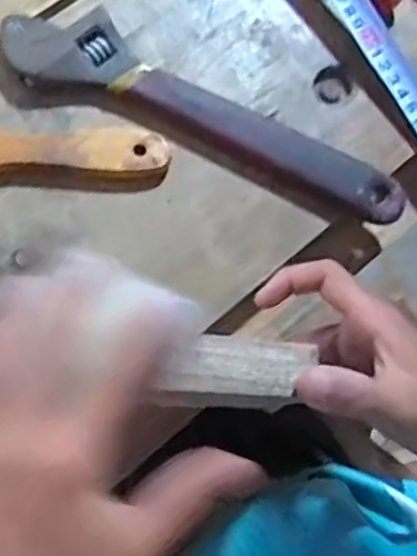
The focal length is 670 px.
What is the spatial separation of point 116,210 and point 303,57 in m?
0.153

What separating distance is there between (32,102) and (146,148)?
73 mm

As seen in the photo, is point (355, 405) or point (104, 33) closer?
point (355, 405)

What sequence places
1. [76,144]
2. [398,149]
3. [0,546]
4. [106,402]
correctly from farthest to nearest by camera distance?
[398,149], [76,144], [106,402], [0,546]

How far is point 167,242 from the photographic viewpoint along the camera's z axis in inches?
14.58

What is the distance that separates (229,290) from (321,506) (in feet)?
0.389

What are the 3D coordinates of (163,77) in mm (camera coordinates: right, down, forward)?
(-26, -115, 383)

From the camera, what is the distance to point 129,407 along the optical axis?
10.18 inches

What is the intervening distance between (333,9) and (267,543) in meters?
0.313

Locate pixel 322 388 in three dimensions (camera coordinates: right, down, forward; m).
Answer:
(0.044, 0.044, 0.275)

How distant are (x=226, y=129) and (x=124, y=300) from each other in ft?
0.492

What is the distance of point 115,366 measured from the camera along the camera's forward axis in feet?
0.855

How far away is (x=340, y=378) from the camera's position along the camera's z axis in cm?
27.8

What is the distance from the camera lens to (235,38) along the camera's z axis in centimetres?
41.1

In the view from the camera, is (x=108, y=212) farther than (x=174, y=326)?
Yes

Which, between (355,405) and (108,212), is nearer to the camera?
(355,405)

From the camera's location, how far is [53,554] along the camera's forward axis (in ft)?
0.754

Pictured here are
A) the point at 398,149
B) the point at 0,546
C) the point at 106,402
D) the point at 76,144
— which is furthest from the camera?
the point at 398,149

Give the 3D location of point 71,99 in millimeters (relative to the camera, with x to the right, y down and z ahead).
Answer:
(-80, -104, 382)

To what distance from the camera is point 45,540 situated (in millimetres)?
230

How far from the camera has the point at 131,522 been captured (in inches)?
9.26

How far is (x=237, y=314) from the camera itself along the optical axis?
384mm
